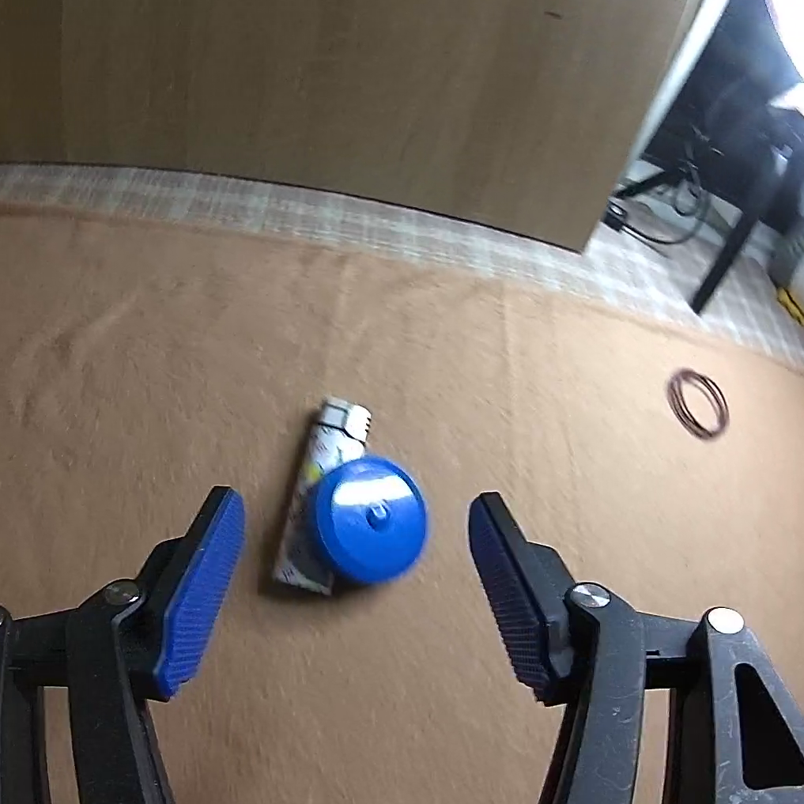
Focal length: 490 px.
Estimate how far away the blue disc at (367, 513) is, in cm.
18.4
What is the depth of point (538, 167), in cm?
27.6
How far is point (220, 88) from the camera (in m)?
0.249
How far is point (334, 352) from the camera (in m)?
0.233
